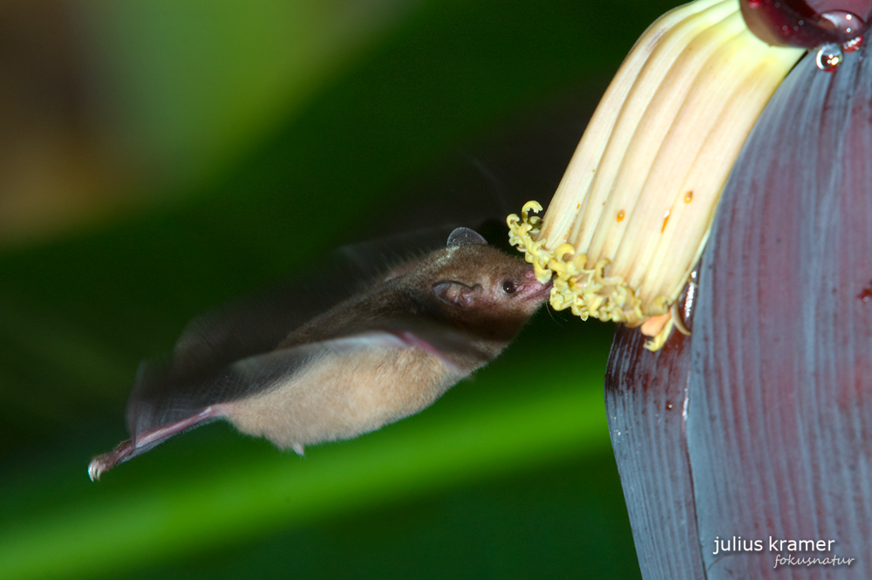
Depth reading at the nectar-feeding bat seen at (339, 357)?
7.7 inches

